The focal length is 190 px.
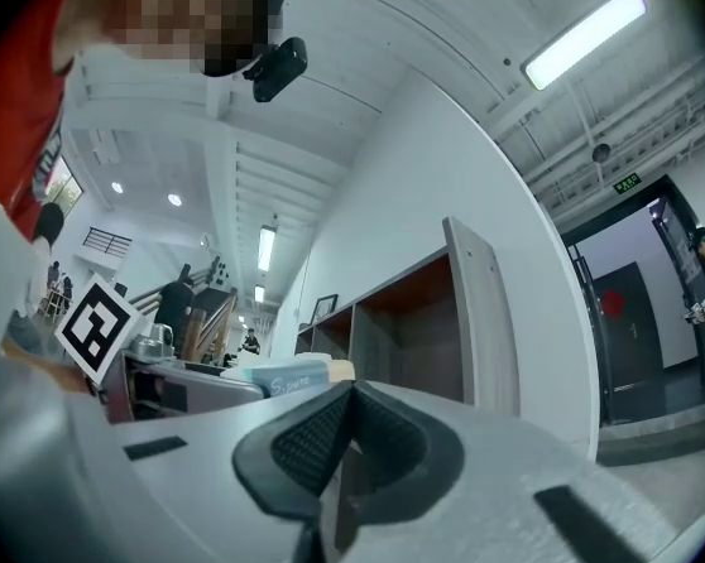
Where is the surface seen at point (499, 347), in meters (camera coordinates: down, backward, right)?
(0.078, -0.186, 0.175)

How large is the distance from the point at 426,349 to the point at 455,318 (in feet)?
0.29

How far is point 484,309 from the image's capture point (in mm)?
194

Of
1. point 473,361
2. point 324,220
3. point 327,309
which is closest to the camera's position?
point 473,361

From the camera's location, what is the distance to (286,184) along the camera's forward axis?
2000 mm

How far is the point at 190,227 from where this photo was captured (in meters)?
3.02

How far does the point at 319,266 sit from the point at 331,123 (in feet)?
4.11

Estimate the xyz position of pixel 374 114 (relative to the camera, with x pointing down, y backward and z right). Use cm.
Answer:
(-135.3, -125.7, 17.7)

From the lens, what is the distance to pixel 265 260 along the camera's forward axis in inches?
111.22

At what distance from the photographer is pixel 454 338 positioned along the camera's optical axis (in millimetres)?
308

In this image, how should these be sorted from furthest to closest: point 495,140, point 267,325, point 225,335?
point 267,325 > point 225,335 > point 495,140

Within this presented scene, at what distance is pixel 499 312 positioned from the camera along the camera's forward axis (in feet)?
0.70

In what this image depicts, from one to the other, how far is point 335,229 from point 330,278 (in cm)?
45.5

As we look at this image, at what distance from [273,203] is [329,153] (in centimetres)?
111.0

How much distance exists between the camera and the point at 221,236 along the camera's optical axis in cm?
258.8

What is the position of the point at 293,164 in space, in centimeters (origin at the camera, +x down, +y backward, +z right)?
(-121.3, -176.3, -60.5)

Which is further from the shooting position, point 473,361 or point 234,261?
point 234,261

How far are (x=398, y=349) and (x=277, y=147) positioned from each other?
80.23 inches

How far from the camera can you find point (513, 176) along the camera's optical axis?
0.873 feet

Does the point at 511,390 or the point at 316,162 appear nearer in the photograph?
the point at 511,390

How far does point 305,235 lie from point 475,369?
2.88 metres

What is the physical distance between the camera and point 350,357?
1.205ft

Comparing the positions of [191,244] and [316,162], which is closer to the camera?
[316,162]
